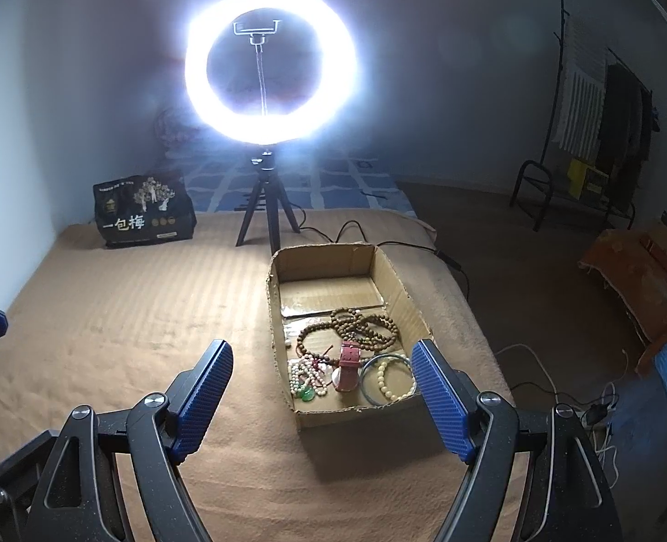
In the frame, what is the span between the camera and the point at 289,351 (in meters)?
0.34

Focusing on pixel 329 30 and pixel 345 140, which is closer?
pixel 329 30

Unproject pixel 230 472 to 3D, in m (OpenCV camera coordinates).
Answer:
(-0.102, 0.204, 0.217)

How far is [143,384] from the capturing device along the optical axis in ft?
0.91

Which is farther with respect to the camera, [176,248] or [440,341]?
[176,248]

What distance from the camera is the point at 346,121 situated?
146.3cm

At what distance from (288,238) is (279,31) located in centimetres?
38.5

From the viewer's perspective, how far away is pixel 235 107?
1.169 ft

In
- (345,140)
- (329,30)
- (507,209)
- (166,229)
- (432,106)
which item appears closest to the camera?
(329,30)

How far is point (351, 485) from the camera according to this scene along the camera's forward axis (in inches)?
8.61

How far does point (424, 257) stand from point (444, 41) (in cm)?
151.3

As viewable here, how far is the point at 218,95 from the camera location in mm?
341

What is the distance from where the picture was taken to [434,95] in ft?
4.46

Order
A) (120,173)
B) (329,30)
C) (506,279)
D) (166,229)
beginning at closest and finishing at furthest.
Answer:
(329,30)
(166,229)
(120,173)
(506,279)

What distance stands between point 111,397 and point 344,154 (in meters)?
1.11

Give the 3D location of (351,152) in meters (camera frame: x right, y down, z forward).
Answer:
(0.080, -0.506, 1.128)

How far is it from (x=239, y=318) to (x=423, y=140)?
1.61m

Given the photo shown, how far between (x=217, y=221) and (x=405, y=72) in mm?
1413

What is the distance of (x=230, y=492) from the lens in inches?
7.86

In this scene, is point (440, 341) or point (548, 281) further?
point (548, 281)

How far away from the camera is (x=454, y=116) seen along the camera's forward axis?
56.33 inches

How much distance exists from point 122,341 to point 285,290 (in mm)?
270

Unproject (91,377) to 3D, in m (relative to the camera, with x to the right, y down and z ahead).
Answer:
(-0.334, 0.151, 0.261)
